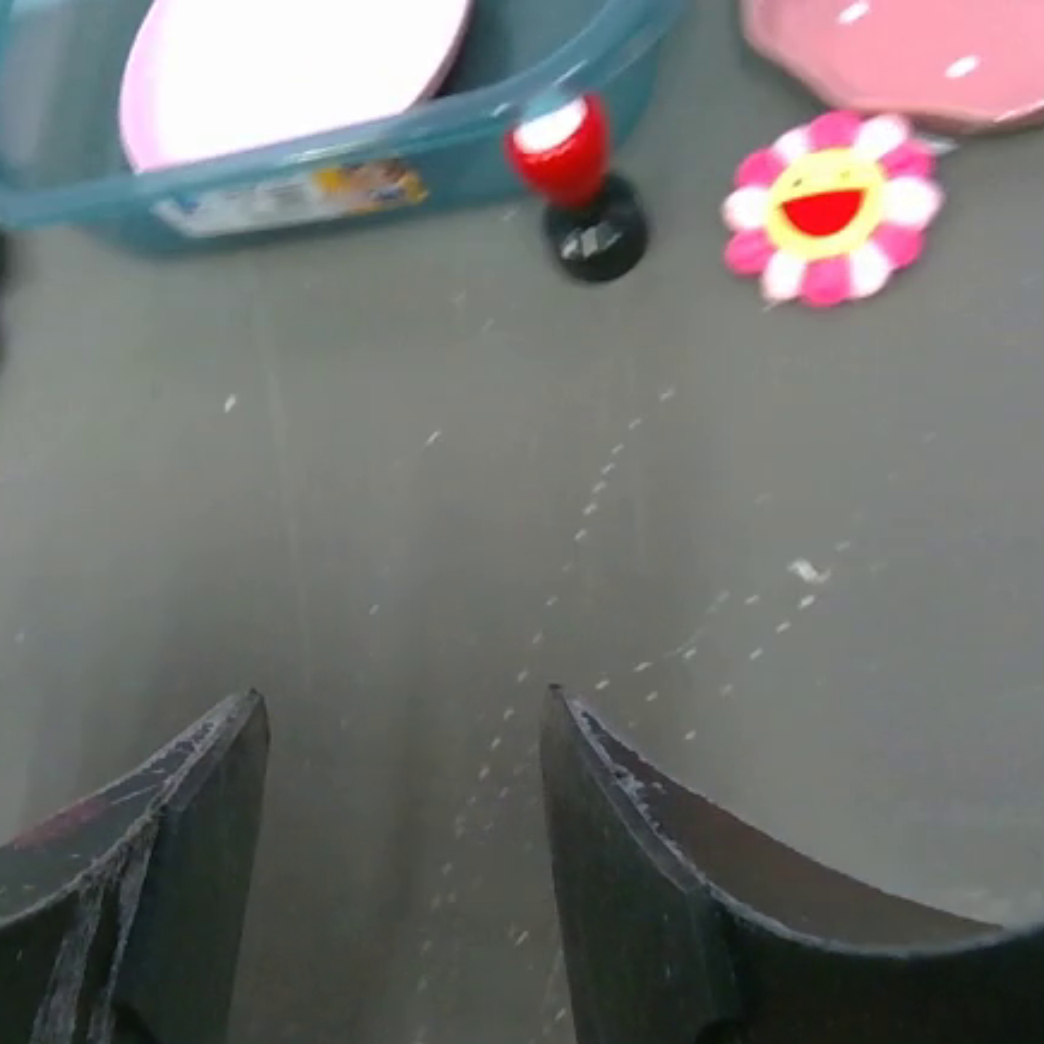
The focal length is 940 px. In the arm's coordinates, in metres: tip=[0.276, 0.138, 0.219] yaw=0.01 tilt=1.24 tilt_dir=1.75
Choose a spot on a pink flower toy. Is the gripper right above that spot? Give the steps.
Pink flower toy: pixel (829, 210)
Spot straight below the gripper: (664, 816)
Gap right in the image ≈ 0.081 m
Gap up in the image ≈ 0.207 m
Image right, in the arm's axes = (cos(yaw), sin(yaw)) = (cos(0.01), sin(0.01)) = (1.000, 0.010)
Image up, in the arm's axes = (-sin(yaw), cos(yaw)) = (-0.010, 1.000)
Move = gap right · image right + gap up · image up = 0.081 · (1.000, 0.010) + 0.207 · (-0.010, 1.000) = (0.079, 0.208) m
New position = tip + move = (0.276, 0.138) + (0.079, 0.208) = (0.355, 0.346) m
Distance to move = √(0.079² + 0.208²) = 0.222 m
Lined up (within 0.02 m)? 0.222 ≥ 0.02, so no
